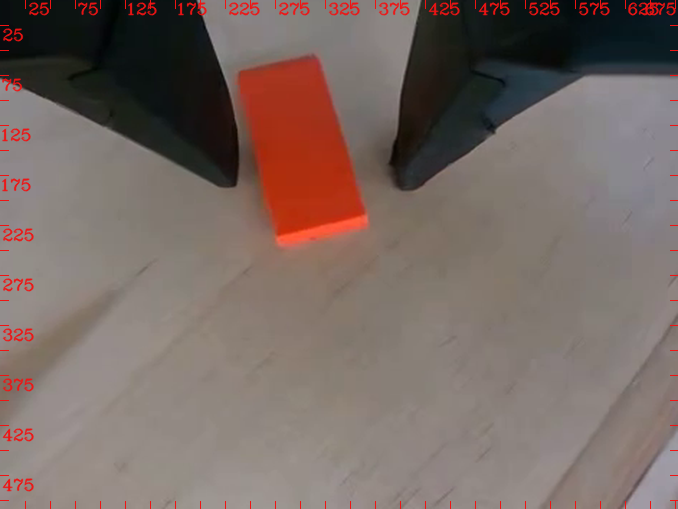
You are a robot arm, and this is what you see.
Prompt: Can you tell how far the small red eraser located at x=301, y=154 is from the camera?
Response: I'd say 9.6 cm.

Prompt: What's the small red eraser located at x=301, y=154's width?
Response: It's about 1.9 cm across.

